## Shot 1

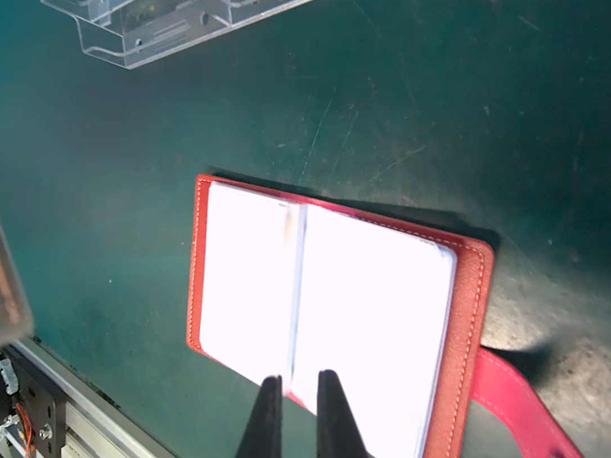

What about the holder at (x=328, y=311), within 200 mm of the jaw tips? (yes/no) Yes
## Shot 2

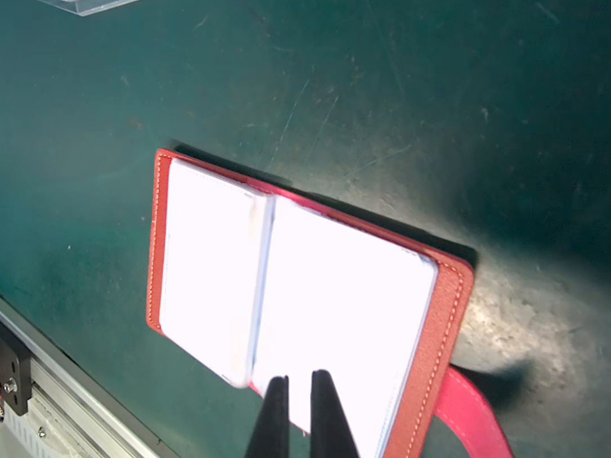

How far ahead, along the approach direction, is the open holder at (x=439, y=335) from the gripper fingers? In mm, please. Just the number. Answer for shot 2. 41
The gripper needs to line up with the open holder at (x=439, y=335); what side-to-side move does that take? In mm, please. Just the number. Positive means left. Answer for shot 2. -57
